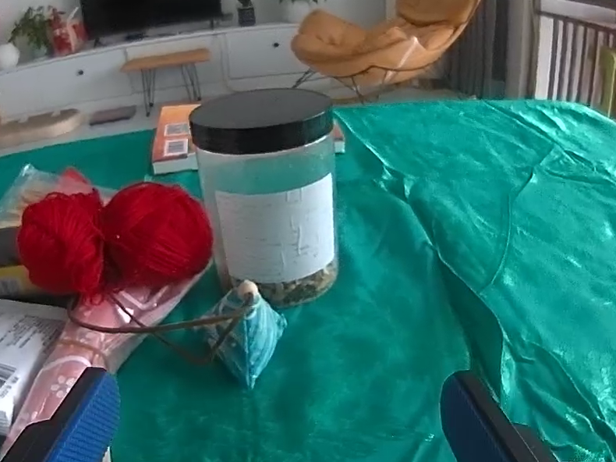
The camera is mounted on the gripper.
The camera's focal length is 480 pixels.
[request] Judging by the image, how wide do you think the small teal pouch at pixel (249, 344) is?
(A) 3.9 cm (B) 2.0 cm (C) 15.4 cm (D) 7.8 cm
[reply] (A)
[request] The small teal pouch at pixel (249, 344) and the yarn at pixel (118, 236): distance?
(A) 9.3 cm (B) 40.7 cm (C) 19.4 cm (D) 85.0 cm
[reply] (A)
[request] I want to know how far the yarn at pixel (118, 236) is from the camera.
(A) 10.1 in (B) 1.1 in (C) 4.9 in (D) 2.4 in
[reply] (A)
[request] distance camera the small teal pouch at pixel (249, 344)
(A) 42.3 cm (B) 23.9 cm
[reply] (B)
